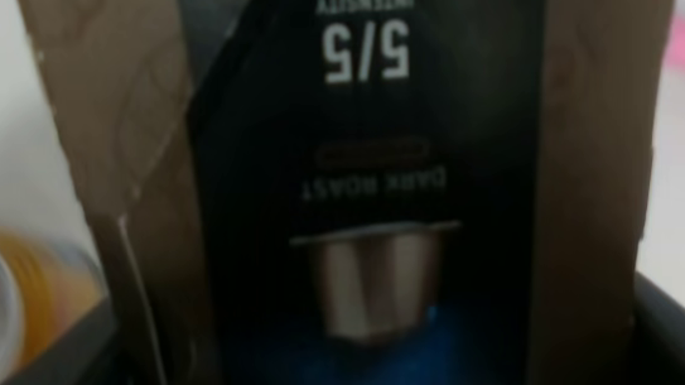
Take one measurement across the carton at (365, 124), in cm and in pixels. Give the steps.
True size ≈ 6.5 cm
Endpoints: (57, 124), (651, 124)
Apparent size = 651 - 57 = 594 px
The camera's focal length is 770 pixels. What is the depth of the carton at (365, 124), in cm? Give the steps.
Distance = focal length × true size / apparent size = 770 × 6.5 / 594 = 8.4 cm
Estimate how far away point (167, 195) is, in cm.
8.4
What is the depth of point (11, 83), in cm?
34.1
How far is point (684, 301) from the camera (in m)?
0.335
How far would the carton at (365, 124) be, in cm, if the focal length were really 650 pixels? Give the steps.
Distance = focal length × true size / apparent size = 650 × 6.5 / 594 = 7.1 cm
